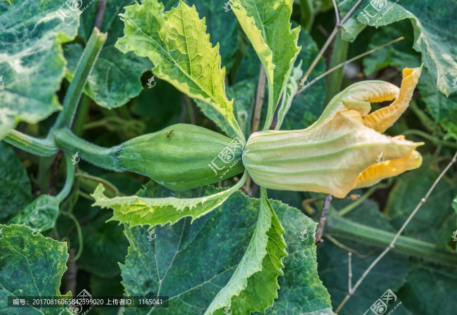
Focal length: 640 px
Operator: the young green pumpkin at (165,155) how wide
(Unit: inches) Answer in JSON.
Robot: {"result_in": 1.3}
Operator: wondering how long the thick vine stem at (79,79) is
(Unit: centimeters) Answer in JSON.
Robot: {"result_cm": 7.1}
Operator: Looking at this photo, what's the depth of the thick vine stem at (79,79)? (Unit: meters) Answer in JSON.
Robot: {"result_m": 0.389}
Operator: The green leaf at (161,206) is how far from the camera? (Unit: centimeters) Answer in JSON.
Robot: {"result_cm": 33.3}
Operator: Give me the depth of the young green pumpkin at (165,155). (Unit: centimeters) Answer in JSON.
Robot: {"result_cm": 36.0}
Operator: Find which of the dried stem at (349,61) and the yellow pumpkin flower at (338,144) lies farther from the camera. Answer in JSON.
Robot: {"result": "dried stem"}
